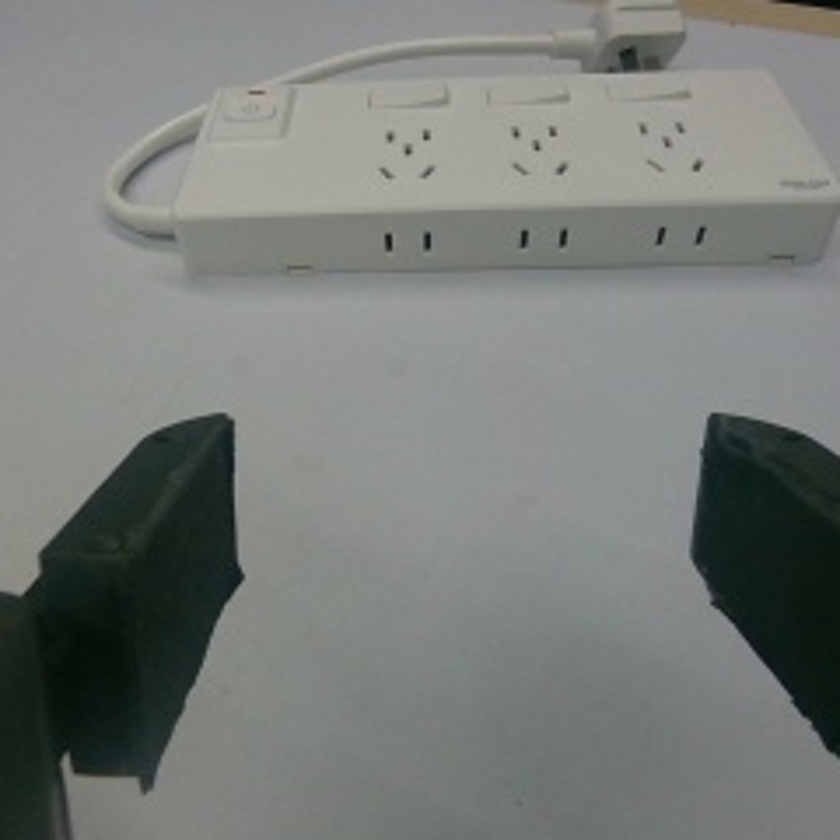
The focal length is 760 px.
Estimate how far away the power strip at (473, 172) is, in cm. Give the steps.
Real size: about 21.0 cm
Edges: (182, 180), (822, 164)
Apparent size = sqrt((822 - 182)^2 + (180 - 164)^2) = 640 px
Distance = focal length * real size / apparent size = 760 * 21.0 / 640 = 24.9 cm
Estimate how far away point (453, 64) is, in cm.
35.5
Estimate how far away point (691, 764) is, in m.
0.153
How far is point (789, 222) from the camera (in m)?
0.240
